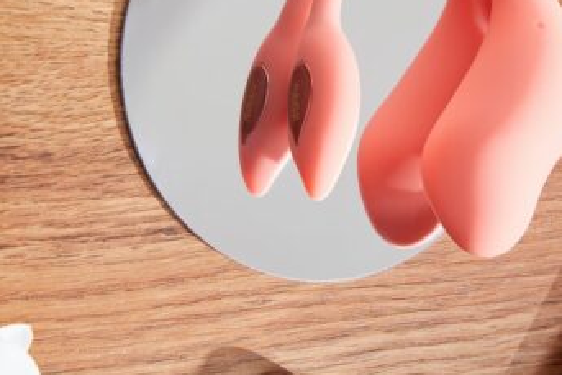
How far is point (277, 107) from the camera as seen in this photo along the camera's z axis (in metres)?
0.42

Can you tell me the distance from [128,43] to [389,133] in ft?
0.31

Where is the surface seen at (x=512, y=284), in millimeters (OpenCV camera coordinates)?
(87, 37, 461)

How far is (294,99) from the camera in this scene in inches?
15.3

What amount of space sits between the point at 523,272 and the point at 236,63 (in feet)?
0.44

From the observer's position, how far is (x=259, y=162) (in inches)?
17.1

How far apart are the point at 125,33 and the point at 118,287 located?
0.29 feet

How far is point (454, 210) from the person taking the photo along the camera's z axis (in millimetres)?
366

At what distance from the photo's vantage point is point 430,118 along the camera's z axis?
1.35ft

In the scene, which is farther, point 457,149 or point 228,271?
point 228,271

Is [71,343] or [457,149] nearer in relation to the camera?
[457,149]

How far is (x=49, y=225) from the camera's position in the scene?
1.42ft

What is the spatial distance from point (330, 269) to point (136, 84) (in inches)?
3.8

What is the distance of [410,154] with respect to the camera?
41 centimetres

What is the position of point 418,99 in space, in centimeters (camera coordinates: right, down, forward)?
(5, -3, 42)

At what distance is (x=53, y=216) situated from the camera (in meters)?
0.43

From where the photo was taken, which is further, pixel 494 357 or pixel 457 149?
pixel 494 357

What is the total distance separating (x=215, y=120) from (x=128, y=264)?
0.19 feet

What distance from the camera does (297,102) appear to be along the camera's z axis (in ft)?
1.27

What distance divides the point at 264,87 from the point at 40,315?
0.11 metres

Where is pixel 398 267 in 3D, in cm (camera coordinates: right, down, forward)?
(4, 3, 45)
